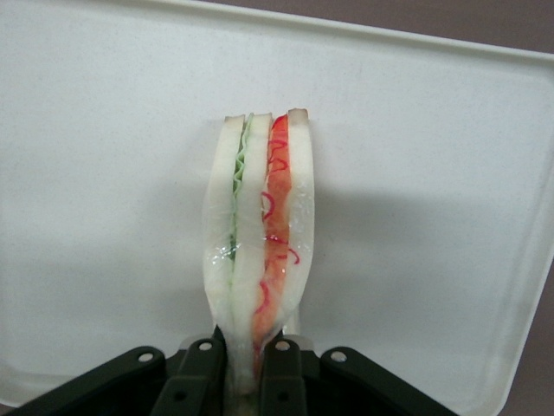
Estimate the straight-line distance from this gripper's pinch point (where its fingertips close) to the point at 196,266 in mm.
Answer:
73

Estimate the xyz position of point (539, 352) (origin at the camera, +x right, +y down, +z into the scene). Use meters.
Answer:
(0.191, 0.102, 0.245)

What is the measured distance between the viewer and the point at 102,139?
199 mm

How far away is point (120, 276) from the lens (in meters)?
0.22

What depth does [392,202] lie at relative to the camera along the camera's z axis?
0.704ft

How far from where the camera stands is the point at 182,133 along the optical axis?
0.657ft

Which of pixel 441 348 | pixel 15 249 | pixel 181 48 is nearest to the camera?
pixel 181 48

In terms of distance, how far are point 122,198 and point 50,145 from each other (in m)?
0.05

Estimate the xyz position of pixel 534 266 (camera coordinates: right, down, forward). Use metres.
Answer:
(0.174, 0.037, 0.228)

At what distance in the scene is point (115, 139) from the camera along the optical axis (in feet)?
0.66

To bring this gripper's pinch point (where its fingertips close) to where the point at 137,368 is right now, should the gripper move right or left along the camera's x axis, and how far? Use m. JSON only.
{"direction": "left", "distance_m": 0.032}

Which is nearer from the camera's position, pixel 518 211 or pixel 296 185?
pixel 296 185

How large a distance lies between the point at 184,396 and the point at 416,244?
180 mm

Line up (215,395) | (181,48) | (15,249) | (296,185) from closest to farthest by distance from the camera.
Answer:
(215,395) → (296,185) → (181,48) → (15,249)

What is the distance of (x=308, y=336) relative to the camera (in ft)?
0.77

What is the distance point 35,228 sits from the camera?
210 millimetres

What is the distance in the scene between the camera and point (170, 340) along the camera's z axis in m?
0.23

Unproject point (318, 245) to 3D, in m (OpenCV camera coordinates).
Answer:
(0.026, 0.022, 0.220)

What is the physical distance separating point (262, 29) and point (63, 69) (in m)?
0.12

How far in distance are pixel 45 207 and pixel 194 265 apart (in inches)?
3.86

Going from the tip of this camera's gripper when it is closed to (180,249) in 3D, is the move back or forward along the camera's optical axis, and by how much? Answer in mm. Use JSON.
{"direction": "forward", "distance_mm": 53}

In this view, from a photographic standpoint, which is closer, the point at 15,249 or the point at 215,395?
the point at 215,395

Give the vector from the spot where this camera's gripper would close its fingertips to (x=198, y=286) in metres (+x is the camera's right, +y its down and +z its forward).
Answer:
(-0.042, -0.003, 0.060)

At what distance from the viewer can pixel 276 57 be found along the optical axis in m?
0.19

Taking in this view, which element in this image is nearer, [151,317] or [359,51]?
[359,51]

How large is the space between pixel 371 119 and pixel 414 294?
0.399ft

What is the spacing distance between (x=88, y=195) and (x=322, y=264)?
154 mm
